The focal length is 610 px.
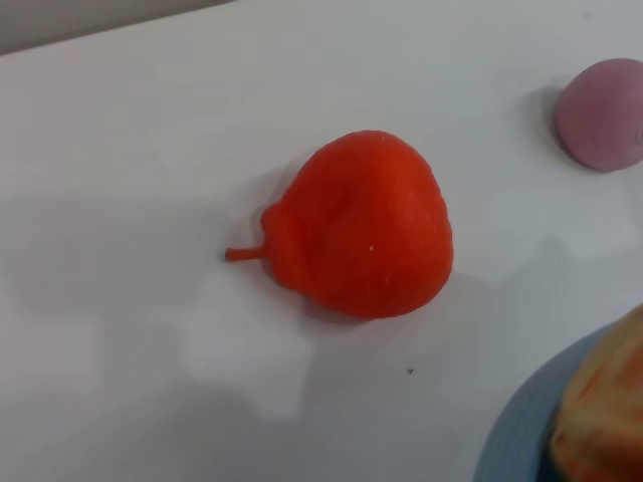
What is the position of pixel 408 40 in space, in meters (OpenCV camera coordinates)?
(0.057, -0.124, 0.377)

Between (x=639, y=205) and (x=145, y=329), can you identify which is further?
(x=639, y=205)

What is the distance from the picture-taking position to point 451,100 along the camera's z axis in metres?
0.37

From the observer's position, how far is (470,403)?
0.29 meters

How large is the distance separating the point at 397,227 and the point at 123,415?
0.441ft

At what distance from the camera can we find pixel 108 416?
248 millimetres

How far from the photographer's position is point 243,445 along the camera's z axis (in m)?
0.26

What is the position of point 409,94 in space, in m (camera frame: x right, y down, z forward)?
(0.055, -0.087, 0.360)

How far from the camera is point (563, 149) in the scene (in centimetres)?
37.6

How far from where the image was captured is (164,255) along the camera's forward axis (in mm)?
281

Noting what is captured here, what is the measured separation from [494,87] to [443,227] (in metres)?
0.16

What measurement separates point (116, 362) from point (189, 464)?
52 mm

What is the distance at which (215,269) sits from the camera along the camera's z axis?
0.934 ft

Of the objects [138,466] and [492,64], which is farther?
[492,64]

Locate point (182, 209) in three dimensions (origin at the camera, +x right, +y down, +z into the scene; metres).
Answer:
(-0.063, -0.016, 0.292)

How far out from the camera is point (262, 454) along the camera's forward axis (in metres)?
0.26

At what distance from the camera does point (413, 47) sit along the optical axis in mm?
375

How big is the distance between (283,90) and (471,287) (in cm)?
14.6

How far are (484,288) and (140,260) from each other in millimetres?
174

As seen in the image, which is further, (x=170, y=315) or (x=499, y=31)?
(x=499, y=31)

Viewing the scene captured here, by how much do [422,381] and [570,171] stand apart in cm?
16.9
